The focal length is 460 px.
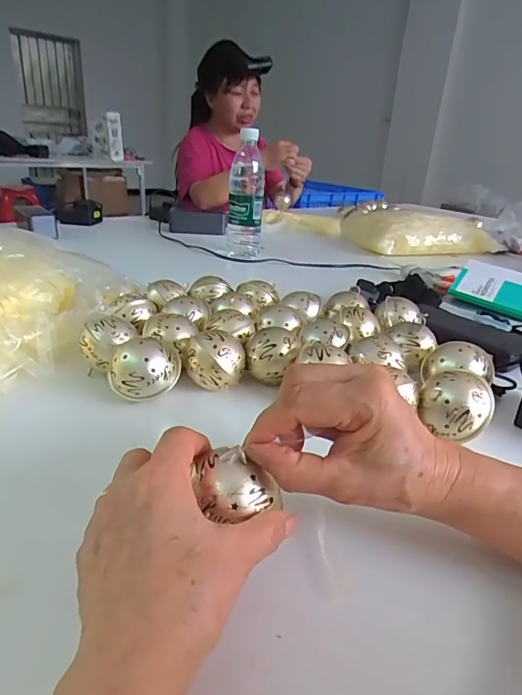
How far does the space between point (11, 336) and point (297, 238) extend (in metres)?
0.792

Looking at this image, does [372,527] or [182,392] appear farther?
[182,392]

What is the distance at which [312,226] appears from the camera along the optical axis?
1.202 m

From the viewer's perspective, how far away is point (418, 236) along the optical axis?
3.195 ft

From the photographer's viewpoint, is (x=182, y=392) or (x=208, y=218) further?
(x=208, y=218)

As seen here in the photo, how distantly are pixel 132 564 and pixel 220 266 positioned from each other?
0.757 meters

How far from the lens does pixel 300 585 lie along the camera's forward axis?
0.811 ft

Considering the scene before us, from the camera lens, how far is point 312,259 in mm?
1115

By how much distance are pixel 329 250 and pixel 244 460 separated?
2.817ft

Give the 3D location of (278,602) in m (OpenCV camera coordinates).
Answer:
(0.009, 0.131, 0.235)

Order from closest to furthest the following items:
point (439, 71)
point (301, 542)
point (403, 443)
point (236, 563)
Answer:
point (236, 563) → point (403, 443) → point (301, 542) → point (439, 71)

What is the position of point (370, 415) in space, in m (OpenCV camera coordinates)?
(0.054, 0.033, 0.225)

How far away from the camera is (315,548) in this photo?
0.267 meters

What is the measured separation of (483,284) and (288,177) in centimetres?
92.6

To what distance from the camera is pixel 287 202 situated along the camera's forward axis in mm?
1516

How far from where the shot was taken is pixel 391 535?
27.7cm

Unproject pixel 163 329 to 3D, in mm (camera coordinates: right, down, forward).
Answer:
(-92, -17, 433)

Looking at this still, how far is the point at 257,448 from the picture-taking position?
0.246 m

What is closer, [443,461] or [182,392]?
[443,461]

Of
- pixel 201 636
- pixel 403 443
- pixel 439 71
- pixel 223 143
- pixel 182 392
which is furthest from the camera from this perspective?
pixel 223 143

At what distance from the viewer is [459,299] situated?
2.291 feet

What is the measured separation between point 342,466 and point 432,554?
9.2 cm

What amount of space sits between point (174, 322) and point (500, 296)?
0.506 metres
